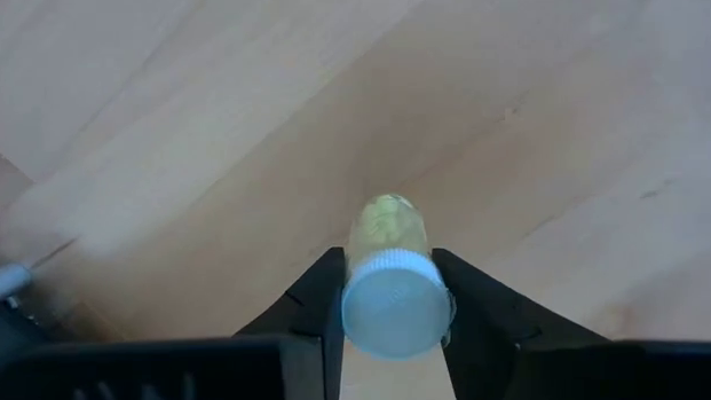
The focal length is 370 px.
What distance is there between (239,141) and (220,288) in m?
0.068

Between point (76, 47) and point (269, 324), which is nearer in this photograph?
point (269, 324)

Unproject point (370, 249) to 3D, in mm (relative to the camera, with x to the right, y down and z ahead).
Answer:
(4, 12, 93)

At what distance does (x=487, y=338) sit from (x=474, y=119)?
9.0 centimetres

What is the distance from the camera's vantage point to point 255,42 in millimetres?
133

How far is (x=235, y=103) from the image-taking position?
14.0 centimetres

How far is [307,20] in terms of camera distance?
130 millimetres

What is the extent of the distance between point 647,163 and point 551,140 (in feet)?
0.124

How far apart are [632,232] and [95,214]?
0.224 metres

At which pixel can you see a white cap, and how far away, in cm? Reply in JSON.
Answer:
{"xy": [361, 303], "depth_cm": 8.5}

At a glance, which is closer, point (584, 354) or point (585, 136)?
point (584, 354)

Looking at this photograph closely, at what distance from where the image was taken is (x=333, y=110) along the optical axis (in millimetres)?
139

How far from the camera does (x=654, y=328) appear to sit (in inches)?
6.28

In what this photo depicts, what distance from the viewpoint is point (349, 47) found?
0.132 metres

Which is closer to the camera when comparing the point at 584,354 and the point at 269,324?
the point at 584,354

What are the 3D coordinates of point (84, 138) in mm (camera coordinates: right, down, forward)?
(-110, -25, 148)

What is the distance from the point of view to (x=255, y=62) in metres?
0.135

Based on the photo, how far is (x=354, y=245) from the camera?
0.107 m
